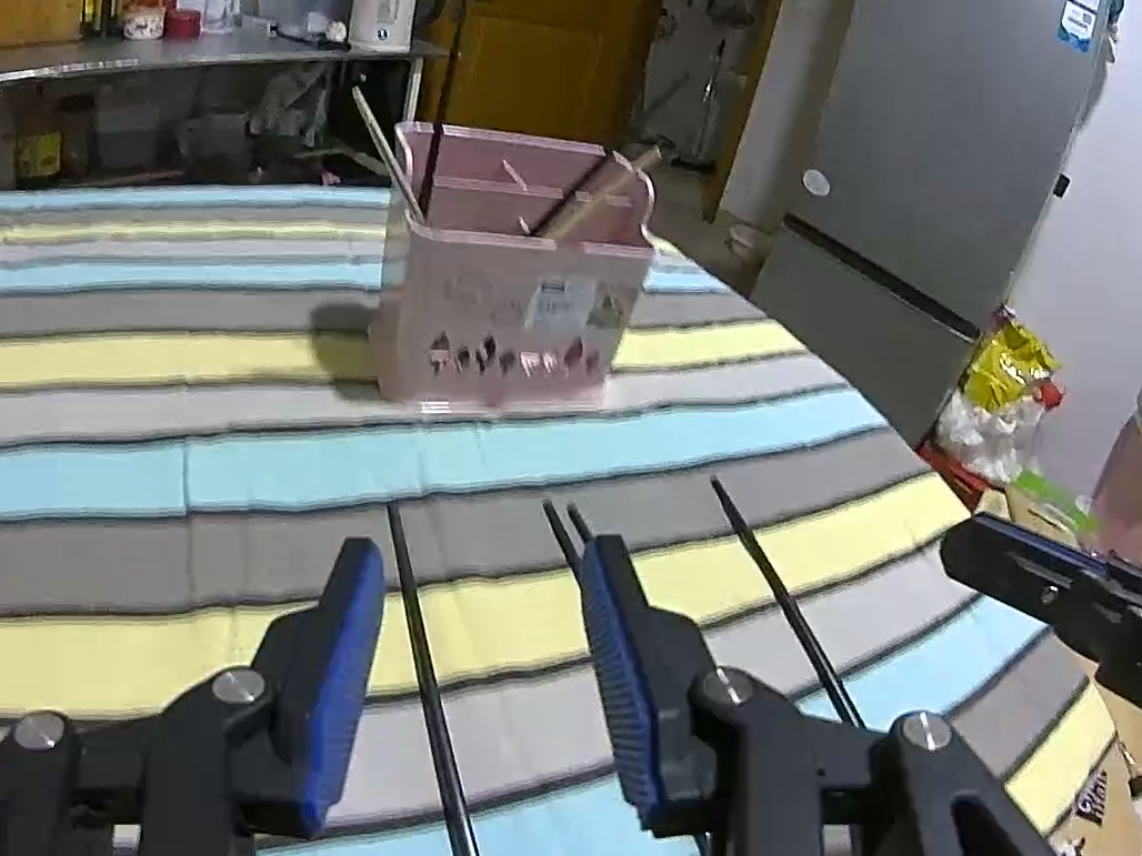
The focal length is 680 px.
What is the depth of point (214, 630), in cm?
24.7
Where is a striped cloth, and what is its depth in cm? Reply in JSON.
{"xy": [42, 484], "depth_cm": 28.0}
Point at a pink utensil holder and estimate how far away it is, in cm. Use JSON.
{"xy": [514, 294], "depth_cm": 36.8}
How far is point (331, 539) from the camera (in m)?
0.300
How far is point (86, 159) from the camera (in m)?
1.343
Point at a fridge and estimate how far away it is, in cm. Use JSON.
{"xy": [932, 117], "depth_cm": 98.7}
